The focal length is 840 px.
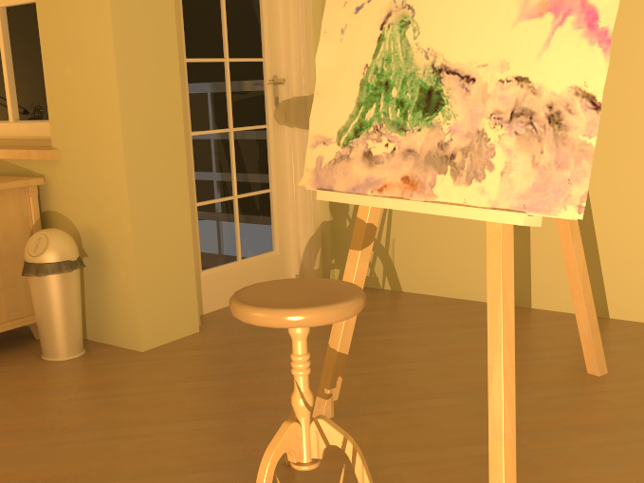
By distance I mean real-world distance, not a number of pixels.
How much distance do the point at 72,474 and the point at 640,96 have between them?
2.64 meters

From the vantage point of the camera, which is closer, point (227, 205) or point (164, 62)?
point (164, 62)

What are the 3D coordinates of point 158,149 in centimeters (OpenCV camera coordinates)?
(-68, -38, 350)

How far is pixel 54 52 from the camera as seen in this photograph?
3.50m

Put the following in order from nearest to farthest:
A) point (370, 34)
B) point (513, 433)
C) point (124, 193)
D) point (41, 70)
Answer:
point (513, 433)
point (370, 34)
point (124, 193)
point (41, 70)

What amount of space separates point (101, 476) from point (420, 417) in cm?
101

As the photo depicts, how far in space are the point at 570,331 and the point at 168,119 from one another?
1.91 metres

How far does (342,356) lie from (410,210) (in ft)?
1.96

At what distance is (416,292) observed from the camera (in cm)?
431

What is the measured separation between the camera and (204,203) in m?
4.02

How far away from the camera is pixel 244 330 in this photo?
12.3ft

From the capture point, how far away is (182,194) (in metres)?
3.63

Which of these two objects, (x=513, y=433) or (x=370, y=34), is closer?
(x=513, y=433)

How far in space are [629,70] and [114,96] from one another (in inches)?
82.4

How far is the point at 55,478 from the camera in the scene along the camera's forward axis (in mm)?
2356

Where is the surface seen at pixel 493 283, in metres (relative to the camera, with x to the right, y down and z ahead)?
(0.44, 0.11, 2.18)

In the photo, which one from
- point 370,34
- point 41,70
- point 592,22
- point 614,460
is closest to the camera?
point 592,22

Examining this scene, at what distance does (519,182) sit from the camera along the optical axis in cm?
207

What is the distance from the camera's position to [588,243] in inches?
147

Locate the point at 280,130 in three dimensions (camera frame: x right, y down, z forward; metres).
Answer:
(-0.22, -0.58, 4.43)

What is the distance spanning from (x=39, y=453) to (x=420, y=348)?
1.55m

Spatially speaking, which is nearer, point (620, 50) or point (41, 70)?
point (620, 50)

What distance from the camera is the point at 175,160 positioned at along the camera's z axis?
11.8 feet
